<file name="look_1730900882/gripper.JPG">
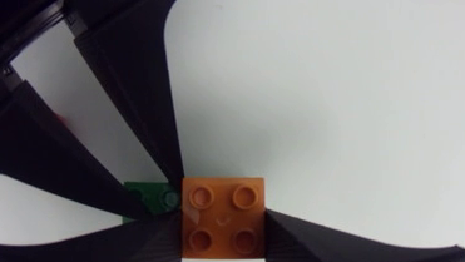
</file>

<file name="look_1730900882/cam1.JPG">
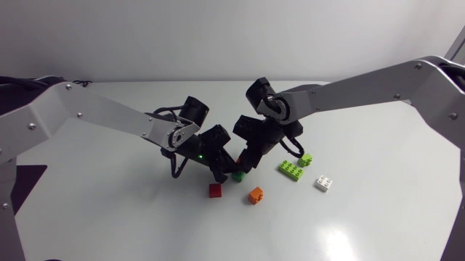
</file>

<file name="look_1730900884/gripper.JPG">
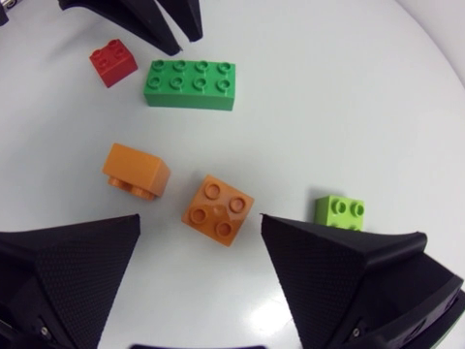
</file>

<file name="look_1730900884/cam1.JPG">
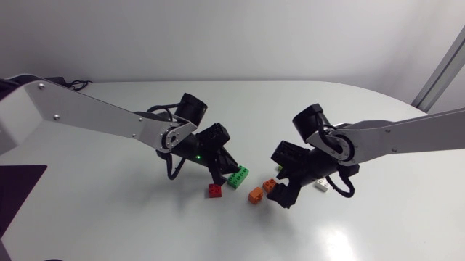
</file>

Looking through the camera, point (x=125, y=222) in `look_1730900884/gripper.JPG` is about 9.4 cm away.
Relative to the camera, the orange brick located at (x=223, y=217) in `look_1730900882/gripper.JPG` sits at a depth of 10.5 cm.
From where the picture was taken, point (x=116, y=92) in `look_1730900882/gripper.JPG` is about 9.8 cm away.
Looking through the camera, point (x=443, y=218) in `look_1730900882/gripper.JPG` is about 14.9 cm away.
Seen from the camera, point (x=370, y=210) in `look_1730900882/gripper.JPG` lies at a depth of 14.9 cm.
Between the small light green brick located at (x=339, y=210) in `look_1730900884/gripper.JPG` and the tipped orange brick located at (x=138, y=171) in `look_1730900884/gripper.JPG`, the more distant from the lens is the small light green brick.
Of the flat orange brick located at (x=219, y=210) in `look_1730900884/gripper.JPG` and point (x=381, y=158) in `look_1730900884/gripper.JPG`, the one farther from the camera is point (x=381, y=158) in `look_1730900884/gripper.JPG`.
